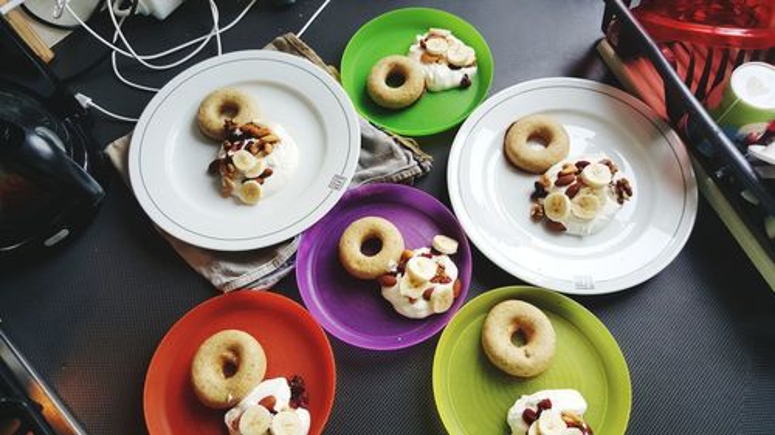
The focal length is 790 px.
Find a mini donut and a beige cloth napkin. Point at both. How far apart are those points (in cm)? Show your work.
Mini donut: at (227, 369), depth ≈ 80.2 cm
Beige cloth napkin: at (282, 254), depth ≈ 83.9 cm
Gap across the image ≈ 12.5 cm
Depth gap = 83.9 - 80.2 = 3.7 cm
Total distance = sqrt(gap across the image^2 + depth gap^2) = sqrt(12.5^2 + 3.7^2) = 13.0 cm
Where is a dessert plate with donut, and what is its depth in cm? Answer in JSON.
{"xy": [571, 186], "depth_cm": 84.5}
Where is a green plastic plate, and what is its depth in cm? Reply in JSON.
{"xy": [399, 44], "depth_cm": 98.8}
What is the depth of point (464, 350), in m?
0.805
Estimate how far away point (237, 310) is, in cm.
82.7
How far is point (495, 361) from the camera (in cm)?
78.7
